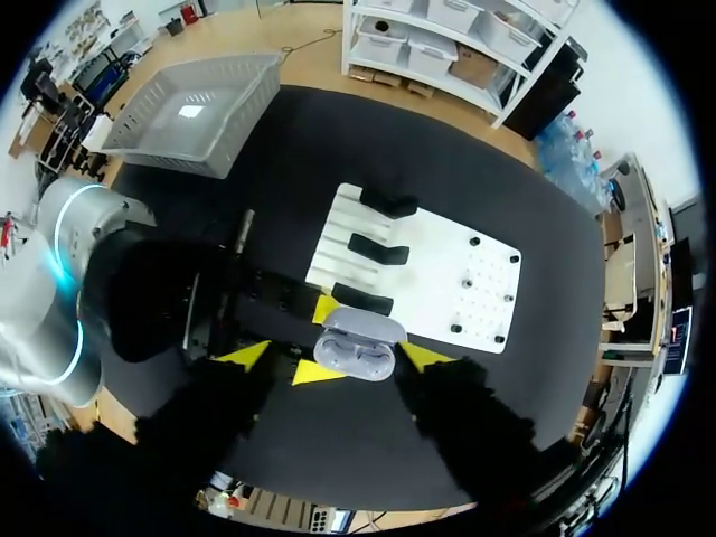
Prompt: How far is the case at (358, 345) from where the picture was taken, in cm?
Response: 12.8 centimetres

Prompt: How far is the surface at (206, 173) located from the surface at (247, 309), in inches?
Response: 8.1 inches

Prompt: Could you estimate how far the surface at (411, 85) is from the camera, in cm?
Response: 122.8 centimetres

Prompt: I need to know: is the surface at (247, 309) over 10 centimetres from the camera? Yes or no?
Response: yes

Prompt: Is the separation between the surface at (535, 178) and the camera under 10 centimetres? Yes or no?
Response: no

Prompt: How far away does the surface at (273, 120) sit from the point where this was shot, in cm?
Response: 32.5 centimetres

